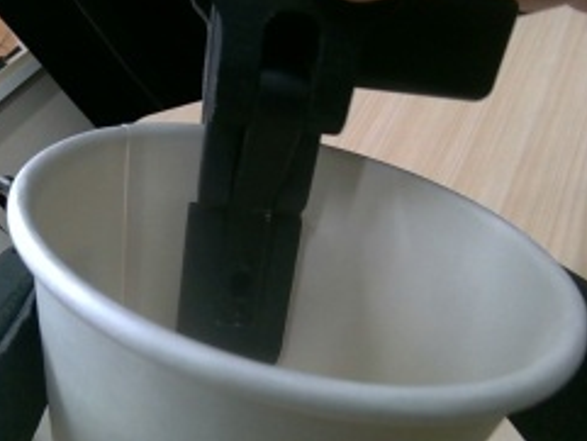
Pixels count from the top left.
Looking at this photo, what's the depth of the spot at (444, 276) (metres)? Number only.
0.10

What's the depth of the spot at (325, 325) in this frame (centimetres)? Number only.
11

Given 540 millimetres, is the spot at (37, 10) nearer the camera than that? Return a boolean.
false

